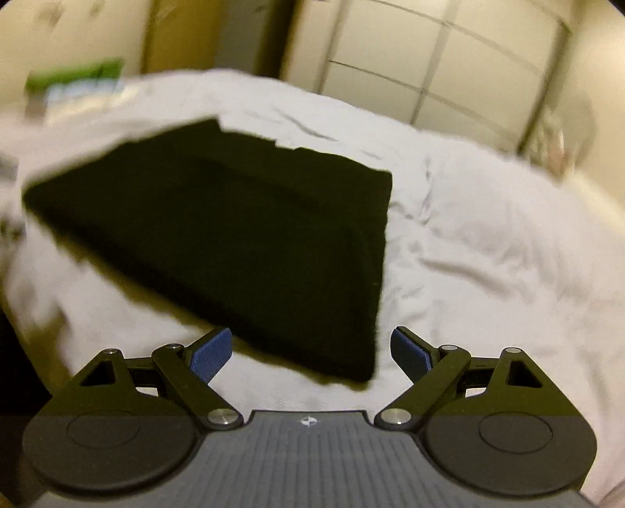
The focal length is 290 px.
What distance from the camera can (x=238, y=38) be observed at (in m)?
2.601

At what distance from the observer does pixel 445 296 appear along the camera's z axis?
0.275 meters

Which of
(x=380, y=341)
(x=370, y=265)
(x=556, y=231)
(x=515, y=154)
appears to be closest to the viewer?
(x=380, y=341)

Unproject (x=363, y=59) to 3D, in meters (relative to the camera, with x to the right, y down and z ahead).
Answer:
(0.390, -1.591, 1.796)

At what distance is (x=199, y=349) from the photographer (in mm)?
96

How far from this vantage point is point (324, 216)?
0.988 feet

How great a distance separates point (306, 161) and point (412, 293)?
1.010ft

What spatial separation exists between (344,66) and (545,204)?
1987mm

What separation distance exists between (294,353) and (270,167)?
286mm

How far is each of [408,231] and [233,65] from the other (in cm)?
358.5

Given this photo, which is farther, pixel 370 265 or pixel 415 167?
pixel 415 167

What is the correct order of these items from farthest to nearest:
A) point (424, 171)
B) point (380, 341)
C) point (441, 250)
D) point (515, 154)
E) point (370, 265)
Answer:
point (515, 154) → point (424, 171) → point (441, 250) → point (370, 265) → point (380, 341)

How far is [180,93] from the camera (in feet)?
2.187

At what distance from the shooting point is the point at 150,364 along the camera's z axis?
0.083 m

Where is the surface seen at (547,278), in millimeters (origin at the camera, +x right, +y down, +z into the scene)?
(405, 20, 381)

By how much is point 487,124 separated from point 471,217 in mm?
1990

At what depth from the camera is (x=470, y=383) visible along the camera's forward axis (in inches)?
3.19

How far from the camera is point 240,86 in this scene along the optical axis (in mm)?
848

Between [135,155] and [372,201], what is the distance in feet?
1.077

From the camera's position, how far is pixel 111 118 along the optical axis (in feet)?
1.523

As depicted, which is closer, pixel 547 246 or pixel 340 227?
pixel 340 227

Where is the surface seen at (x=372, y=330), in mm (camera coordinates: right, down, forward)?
(42, 45, 198)

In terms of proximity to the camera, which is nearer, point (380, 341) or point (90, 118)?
point (380, 341)
